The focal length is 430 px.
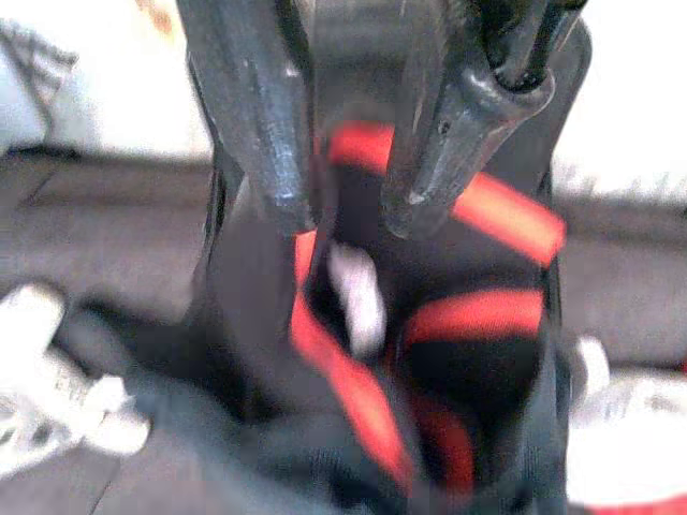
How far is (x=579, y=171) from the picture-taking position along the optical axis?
945 mm

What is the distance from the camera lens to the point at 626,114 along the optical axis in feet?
2.781

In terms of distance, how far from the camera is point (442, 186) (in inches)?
2.97

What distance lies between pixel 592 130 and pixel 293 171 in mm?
989

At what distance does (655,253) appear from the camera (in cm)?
83.2

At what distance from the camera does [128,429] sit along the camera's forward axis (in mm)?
919

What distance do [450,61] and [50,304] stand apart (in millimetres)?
784

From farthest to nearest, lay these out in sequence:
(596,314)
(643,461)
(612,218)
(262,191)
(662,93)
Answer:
(612,218) > (662,93) > (596,314) > (643,461) > (262,191)

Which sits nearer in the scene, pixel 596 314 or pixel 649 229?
pixel 596 314

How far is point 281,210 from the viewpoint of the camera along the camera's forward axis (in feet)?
0.268

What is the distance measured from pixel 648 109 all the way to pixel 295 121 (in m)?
1.027

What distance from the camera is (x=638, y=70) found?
79.0 cm

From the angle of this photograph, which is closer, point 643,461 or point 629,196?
point 643,461

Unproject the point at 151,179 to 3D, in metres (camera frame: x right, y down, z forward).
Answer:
(-0.392, -0.169, 0.875)

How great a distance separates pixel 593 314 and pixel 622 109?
43.1 centimetres

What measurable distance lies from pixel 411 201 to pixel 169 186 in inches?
34.17

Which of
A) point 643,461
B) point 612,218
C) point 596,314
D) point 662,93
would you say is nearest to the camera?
point 643,461

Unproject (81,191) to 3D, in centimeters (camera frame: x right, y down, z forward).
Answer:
(-51.2, -13.8, 83.1)

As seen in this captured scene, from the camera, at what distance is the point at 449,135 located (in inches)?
2.58

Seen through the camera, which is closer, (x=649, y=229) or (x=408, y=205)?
(x=408, y=205)

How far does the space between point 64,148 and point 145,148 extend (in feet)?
0.596

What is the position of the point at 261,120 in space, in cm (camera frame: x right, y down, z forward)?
(-1.2, -2.0, 6.1)

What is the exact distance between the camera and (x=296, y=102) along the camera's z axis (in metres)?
0.060
